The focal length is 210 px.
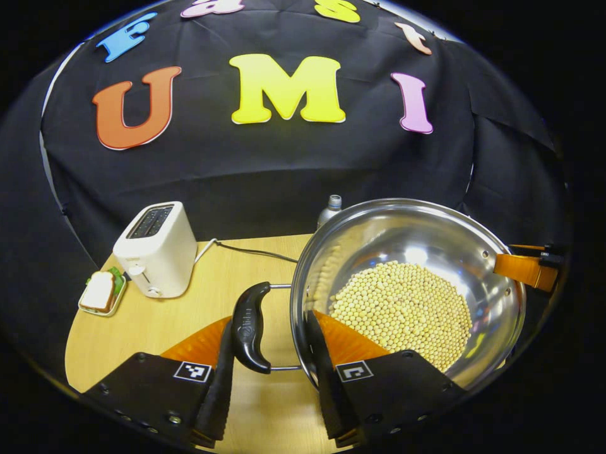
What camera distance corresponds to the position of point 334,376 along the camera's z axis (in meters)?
0.07

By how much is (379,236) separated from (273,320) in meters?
0.25

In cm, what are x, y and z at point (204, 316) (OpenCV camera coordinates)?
(-18.6, 20.0, 32.3)

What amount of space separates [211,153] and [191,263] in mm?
352

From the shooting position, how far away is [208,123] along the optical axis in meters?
0.45

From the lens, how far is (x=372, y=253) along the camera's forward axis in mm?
242

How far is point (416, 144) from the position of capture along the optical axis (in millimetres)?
594

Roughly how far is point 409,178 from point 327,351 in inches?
29.62

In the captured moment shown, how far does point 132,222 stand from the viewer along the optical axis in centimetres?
33.0

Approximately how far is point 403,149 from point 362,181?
210 millimetres

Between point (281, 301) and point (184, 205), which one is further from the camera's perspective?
point (184, 205)

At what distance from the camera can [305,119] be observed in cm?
51.5

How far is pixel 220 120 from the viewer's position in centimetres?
45.8

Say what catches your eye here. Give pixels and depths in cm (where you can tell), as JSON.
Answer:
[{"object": "sandwich plate", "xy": [101, 293]}, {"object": "white toaster", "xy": [154, 249], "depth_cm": 28.0}, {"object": "shiny steel pot", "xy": [413, 242], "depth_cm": 24.4}, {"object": "wooden table", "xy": [154, 321], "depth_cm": 28.3}]

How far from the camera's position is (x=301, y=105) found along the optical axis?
1.595ft

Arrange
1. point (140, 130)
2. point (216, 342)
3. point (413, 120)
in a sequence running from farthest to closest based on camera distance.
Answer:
point (413, 120) → point (140, 130) → point (216, 342)

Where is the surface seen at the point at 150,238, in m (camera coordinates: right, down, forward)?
(-0.278, 0.022, 0.294)

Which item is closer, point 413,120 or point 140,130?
point 140,130
